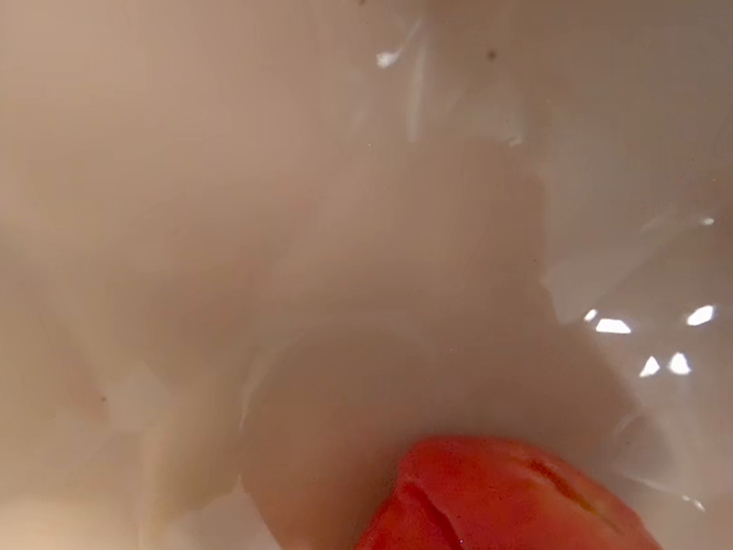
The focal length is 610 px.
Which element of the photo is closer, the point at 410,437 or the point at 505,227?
the point at 505,227

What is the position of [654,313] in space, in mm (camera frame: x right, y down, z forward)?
(49, 8, 119)

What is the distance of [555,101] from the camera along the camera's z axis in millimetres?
87

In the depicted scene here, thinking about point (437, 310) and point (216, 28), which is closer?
point (216, 28)

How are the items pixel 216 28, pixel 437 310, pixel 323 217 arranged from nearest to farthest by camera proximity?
pixel 216 28 → pixel 323 217 → pixel 437 310

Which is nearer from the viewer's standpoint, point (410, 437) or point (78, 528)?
point (78, 528)

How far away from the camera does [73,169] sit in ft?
0.215

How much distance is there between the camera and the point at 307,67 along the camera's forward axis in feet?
0.240

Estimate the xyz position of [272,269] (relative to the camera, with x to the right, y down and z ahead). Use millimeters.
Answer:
(-15, 0, 91)

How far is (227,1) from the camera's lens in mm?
65

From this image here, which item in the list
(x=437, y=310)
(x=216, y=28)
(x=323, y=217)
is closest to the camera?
(x=216, y=28)

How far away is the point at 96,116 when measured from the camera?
0.211 ft

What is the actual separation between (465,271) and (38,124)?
0.067 metres

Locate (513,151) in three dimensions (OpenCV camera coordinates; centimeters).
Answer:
(1.8, -1.5, 9.0)

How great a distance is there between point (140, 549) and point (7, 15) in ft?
0.324

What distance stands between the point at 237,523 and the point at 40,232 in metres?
0.081

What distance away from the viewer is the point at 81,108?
6.3 centimetres

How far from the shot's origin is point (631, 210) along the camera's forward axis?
0.101m

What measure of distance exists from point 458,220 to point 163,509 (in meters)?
0.077

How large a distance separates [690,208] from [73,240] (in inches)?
3.48

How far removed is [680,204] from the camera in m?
0.102

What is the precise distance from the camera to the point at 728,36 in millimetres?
85
